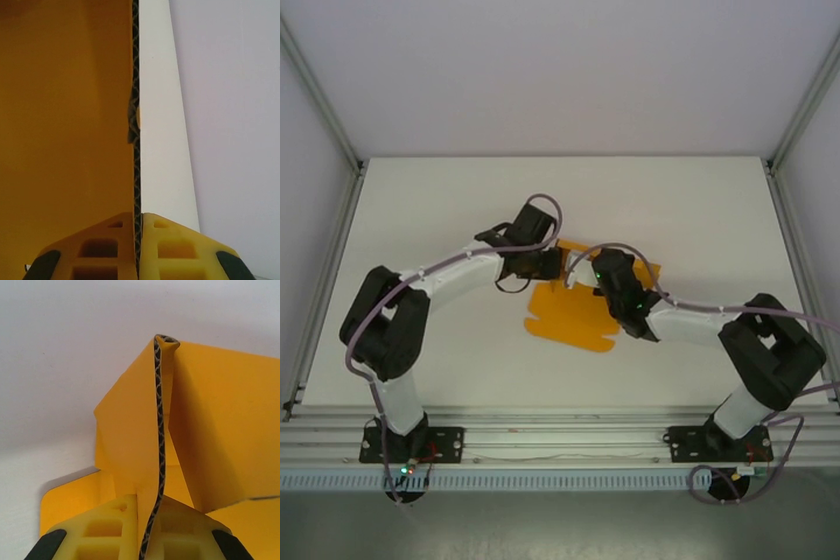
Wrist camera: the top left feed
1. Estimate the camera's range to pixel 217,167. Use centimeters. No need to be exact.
Approx. 52 cm.
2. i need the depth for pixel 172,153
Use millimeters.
Approx. 444 mm.
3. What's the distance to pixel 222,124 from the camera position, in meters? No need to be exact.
Approx. 0.47 m.
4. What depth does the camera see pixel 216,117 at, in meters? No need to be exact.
Approx. 0.47 m.
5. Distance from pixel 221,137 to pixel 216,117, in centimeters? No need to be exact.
Approx. 4 cm.
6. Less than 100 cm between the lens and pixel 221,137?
Yes.
